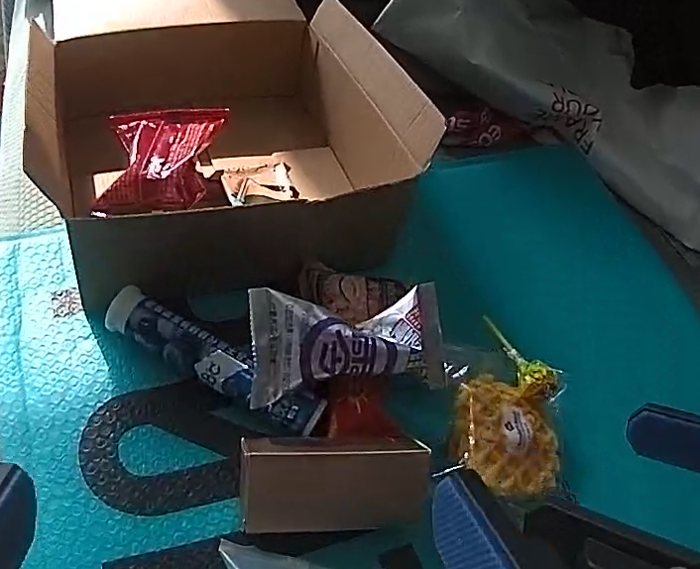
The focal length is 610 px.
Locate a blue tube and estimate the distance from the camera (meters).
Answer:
(202,349), 0.350 meters

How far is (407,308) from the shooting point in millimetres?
356

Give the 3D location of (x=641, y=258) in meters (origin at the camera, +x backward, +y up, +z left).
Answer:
(-0.541, 0.027, -0.284)

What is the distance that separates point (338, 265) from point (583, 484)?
0.234 m

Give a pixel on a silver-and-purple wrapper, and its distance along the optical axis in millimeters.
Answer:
(346, 349), 330 millimeters

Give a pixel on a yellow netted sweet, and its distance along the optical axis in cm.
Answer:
(510,433), 35.5 cm

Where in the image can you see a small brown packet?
(257, 182)

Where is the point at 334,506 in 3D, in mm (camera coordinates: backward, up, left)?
(-301, -114, 5)

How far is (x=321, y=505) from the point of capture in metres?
0.299

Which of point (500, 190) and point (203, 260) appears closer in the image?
point (203, 260)

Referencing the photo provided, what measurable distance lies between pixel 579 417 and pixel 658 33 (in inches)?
14.75

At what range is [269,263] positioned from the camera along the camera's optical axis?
0.403 meters

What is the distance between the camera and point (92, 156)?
47.2cm

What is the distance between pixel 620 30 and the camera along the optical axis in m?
0.586

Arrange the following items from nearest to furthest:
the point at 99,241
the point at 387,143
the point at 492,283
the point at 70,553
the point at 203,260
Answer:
1. the point at 70,553
2. the point at 99,241
3. the point at 203,260
4. the point at 387,143
5. the point at 492,283

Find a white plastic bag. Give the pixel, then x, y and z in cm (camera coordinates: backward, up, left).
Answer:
(559,86), at (-59.0, 20.5, -22.7)

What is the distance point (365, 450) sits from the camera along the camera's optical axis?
309 mm

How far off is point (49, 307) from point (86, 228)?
0.295 feet

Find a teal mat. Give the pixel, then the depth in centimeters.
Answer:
(559,275), 50.2 centimeters

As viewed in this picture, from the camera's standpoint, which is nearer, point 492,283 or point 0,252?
point 0,252

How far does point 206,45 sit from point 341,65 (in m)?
0.127

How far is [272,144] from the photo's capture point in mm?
526

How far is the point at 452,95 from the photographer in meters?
0.641
